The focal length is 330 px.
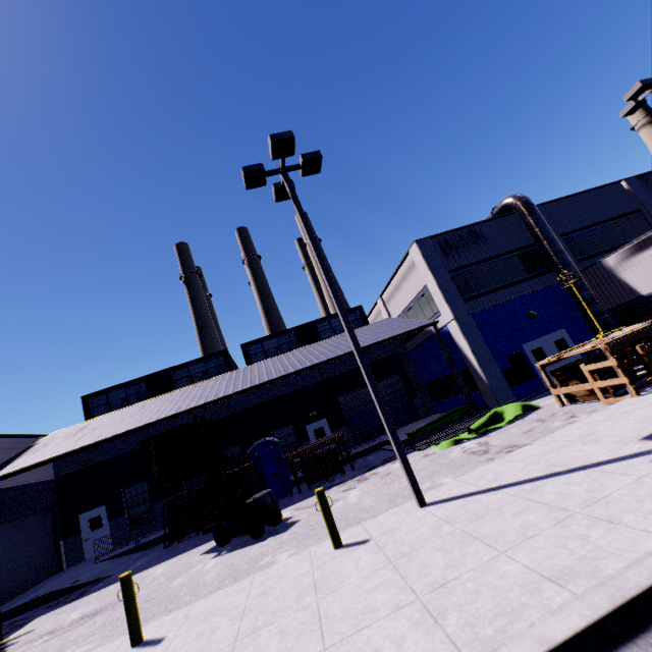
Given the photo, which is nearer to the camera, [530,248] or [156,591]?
[156,591]

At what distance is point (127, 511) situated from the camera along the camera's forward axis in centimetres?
1977

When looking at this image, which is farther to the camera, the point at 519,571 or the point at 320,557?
the point at 320,557

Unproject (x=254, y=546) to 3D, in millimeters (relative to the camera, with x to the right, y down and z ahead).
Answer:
(-2172, 6670, 9859)

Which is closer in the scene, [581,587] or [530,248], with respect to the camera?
[581,587]

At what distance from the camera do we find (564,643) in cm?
284

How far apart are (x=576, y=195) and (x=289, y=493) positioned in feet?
82.7

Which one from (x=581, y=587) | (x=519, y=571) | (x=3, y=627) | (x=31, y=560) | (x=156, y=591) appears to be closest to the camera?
(x=581, y=587)

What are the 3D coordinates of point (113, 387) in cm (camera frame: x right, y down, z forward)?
(-1603, 465, 2461)

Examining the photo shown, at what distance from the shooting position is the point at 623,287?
1677 centimetres

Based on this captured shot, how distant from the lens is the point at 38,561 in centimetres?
1709

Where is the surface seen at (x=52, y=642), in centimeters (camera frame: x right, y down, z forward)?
(-710, 821, 846)

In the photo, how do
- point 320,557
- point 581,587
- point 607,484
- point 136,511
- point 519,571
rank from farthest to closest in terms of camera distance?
point 136,511
point 320,557
point 607,484
point 519,571
point 581,587

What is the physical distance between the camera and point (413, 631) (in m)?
3.66

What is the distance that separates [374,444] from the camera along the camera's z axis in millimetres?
19406

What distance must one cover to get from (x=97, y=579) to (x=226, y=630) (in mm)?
12945

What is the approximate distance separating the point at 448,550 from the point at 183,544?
13814mm

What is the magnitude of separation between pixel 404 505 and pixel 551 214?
2119 cm

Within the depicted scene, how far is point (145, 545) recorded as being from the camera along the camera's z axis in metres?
16.7

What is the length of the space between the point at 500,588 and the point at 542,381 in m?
16.3

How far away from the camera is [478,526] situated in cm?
543

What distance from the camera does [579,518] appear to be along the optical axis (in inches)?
179

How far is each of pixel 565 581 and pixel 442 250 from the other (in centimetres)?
1760
